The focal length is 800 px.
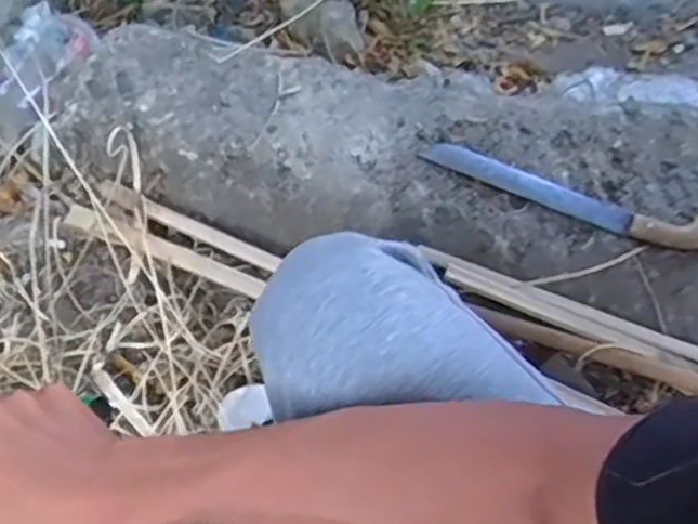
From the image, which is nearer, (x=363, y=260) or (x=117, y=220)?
(x=363, y=260)

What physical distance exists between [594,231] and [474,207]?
13.0cm

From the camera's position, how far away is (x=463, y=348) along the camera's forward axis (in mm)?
474

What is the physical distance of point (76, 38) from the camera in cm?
107.8

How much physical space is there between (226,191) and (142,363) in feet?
0.702

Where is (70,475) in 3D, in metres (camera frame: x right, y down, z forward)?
(-0.151, 0.116, 0.430)

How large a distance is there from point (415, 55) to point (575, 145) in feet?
1.284

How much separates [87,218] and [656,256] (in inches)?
24.22

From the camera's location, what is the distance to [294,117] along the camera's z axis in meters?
0.907

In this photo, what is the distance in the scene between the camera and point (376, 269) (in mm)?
467

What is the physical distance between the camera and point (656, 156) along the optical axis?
902mm

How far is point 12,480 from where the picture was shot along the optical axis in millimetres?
421

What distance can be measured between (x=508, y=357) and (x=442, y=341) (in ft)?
0.173

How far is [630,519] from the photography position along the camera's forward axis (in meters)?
0.342

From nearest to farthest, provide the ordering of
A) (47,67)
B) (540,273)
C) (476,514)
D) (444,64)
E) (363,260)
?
1. (476,514)
2. (363,260)
3. (540,273)
4. (47,67)
5. (444,64)

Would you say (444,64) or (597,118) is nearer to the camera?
(597,118)

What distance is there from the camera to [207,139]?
89.3 centimetres

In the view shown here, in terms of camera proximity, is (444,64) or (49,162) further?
(444,64)

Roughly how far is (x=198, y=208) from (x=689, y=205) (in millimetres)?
548

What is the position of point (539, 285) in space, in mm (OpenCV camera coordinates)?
(207, 25, 870)

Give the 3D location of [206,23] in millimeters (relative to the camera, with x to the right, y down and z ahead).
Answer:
(-218, -364, 1214)

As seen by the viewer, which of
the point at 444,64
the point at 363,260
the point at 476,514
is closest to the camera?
the point at 476,514

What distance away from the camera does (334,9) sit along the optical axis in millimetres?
1229
